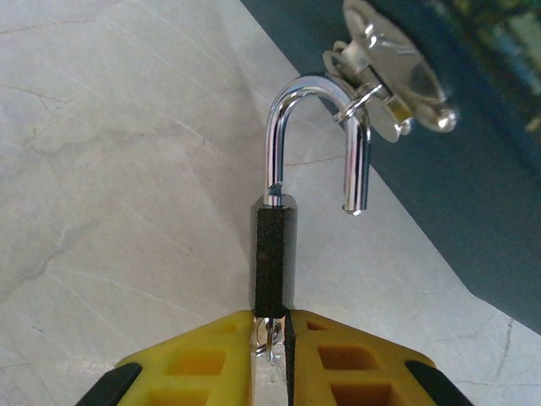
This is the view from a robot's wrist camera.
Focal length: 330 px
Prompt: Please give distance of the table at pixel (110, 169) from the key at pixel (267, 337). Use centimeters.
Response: 7.5 centimeters

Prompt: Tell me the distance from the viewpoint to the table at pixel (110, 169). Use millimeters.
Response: 112 millimeters

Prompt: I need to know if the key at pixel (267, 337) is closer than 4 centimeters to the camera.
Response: no

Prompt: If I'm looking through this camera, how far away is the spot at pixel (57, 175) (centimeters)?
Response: 11.3 centimeters

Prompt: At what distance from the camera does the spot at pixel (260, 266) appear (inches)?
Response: 3.4 inches

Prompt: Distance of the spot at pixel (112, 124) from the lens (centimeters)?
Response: 11.1 centimeters

